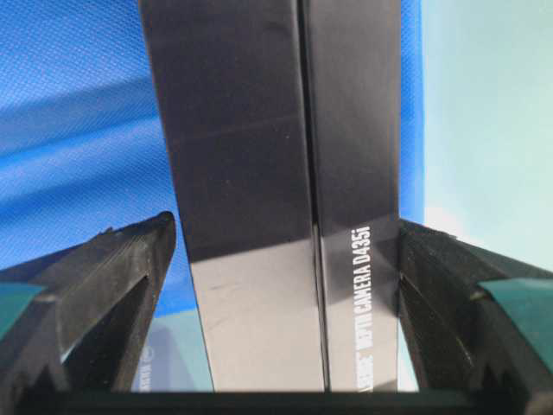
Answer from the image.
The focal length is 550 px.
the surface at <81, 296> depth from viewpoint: 11.4 cm
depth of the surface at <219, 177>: 12.0 cm
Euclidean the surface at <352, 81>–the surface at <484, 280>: 4.8 cm
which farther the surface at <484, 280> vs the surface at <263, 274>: The surface at <263, 274>
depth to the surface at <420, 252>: 12.7 cm
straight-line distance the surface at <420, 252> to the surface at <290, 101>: 4.6 cm
